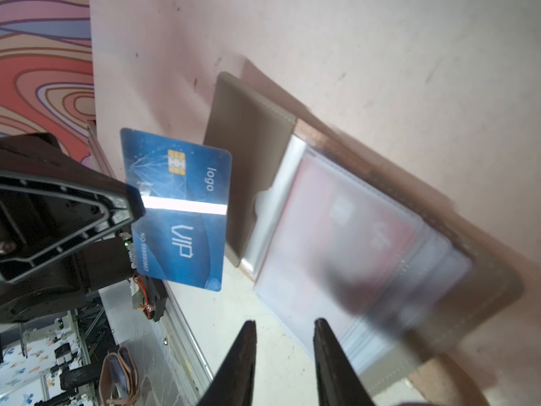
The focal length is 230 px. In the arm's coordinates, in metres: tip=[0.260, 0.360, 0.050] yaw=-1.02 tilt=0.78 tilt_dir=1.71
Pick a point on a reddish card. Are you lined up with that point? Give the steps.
Reddish card: pixel (360, 228)
Spot straight below the gripper: (318, 303)
Offset right in the picture ≈ 0.020 m
Offset up in the picture ≈ 0.040 m
Picture right, in the arm's axes = (cos(yaw), sin(yaw)) = (cos(-1.02), sin(-1.02)) = (0.523, -0.852)
Picture up, in the arm's axes = (-sin(yaw), cos(yaw)) = (0.852, 0.523)
Move = offset right * picture right + offset up * picture up = 0.020 * (0.523, -0.852) + 0.040 * (0.852, 0.523) = (0.045, 0.004) m
New position = tip + move = (0.260, 0.360) + (0.045, 0.004) = (0.305, 0.364) m
Distance to move = sqrt(0.045^2 + 0.004^2) = 0.045 m
Lined up (within 0.02 m)? 0.045 >= 0.02, so no
